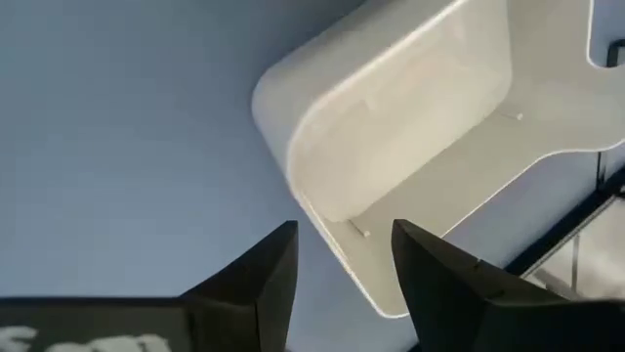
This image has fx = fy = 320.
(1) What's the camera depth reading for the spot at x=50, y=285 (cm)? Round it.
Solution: 18cm
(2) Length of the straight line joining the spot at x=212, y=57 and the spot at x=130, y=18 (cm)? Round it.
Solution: 4cm
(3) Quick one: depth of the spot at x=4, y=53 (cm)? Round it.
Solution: 13cm
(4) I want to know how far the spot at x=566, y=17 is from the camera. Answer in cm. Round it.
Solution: 19cm
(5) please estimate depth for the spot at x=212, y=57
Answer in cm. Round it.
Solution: 16cm
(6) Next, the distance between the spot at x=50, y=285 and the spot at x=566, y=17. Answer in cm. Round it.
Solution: 34cm
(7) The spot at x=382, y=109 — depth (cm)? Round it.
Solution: 22cm
